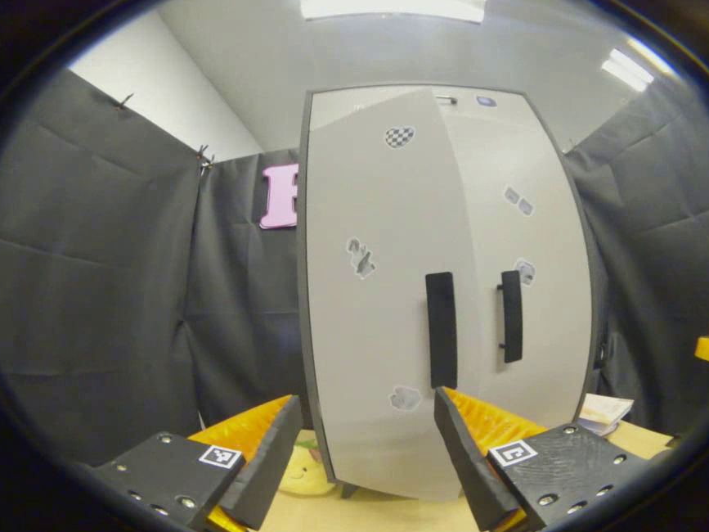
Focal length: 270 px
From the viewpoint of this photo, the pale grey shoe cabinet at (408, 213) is 43.8 centimetres away.
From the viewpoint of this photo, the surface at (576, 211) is 38.1 centimetres away.
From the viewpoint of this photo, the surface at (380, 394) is 39.8 centimetres away.
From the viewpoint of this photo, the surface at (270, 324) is 106.8 centimetres away.
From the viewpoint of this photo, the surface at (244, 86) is 242.4 centimetres away.
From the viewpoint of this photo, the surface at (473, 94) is 47.9 centimetres away.
